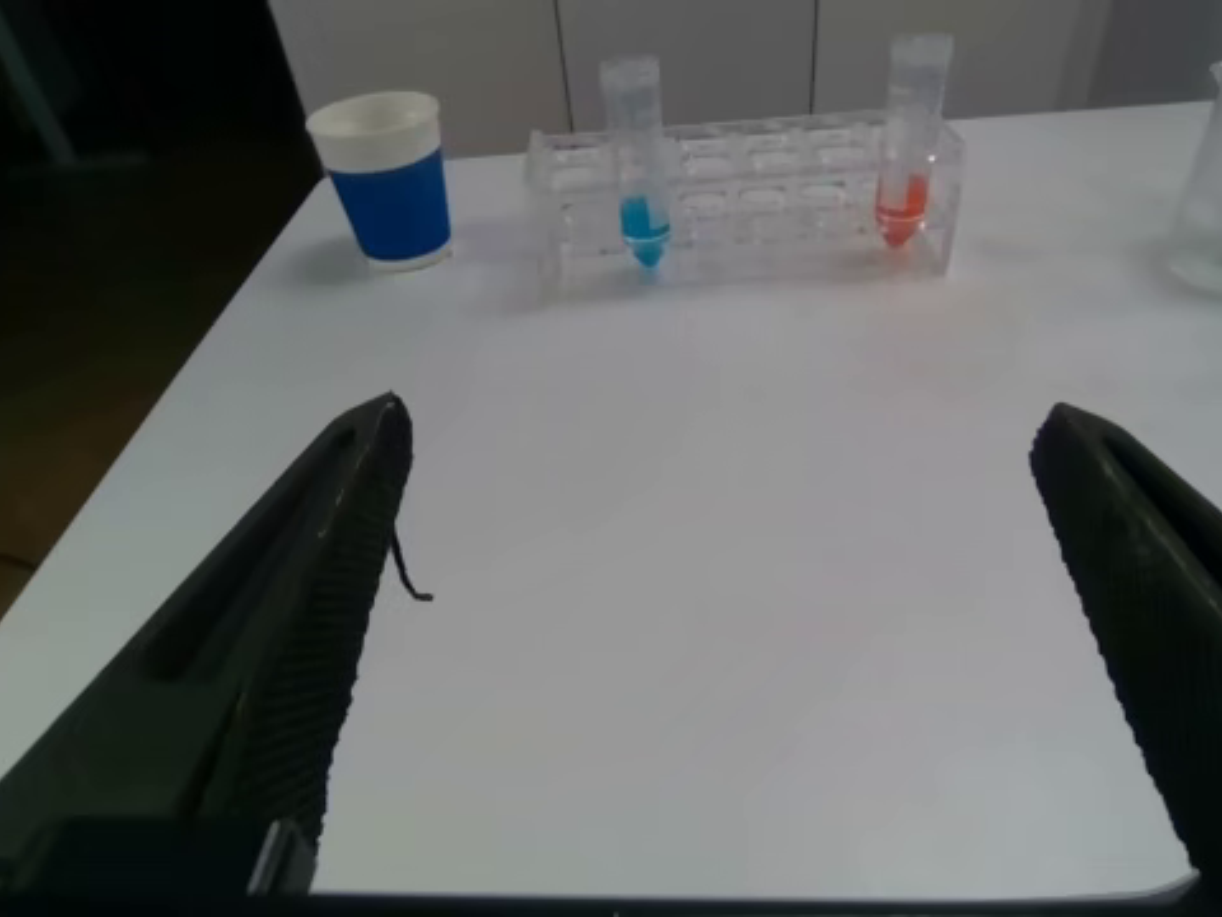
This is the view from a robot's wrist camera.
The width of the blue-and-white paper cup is 2.5 in.
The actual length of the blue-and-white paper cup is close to 4.2 in.
